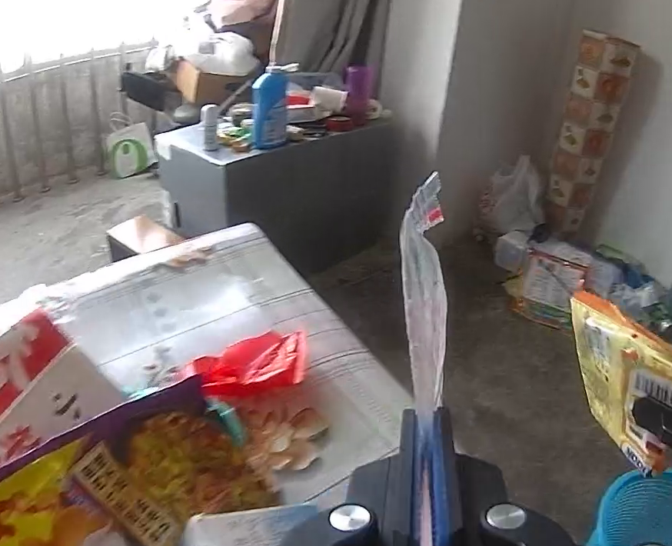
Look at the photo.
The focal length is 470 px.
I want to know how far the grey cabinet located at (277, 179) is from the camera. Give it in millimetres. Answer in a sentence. I'd say 1094 millimeters.
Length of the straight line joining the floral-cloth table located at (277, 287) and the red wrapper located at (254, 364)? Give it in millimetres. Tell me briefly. About 129 millimeters, straight-line.
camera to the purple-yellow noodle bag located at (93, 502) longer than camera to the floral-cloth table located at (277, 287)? No
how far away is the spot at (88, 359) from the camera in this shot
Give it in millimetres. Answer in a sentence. Its depth is about 236 millimeters.
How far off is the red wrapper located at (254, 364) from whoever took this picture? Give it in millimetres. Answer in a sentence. I'd estimate 349 millimeters.
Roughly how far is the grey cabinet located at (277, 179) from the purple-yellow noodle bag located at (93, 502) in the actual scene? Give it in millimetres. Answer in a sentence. They're about 974 millimeters apart.
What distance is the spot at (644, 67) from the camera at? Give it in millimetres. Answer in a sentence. The camera is 1202 millimeters from the spot at (644, 67).
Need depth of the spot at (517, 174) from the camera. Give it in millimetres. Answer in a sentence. It's about 1418 millimeters away.
